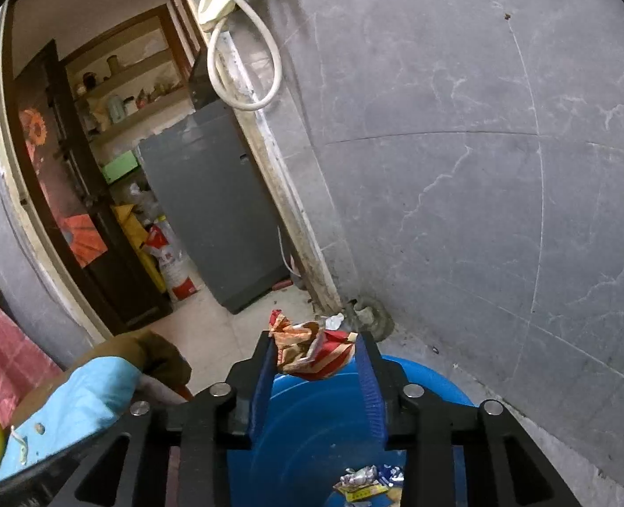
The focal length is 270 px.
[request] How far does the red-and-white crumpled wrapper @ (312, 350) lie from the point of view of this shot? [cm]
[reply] It's 11.7 cm away.
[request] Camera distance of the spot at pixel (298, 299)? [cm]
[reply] I'd say 111.9 cm.
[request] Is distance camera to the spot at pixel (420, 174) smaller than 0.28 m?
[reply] No
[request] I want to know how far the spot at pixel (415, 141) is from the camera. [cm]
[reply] Looks like 39.7 cm.
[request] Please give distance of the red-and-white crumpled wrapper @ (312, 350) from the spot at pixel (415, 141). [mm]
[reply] About 398 mm.
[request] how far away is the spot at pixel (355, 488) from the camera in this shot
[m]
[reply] The spot at pixel (355, 488) sits about 0.292 m away.
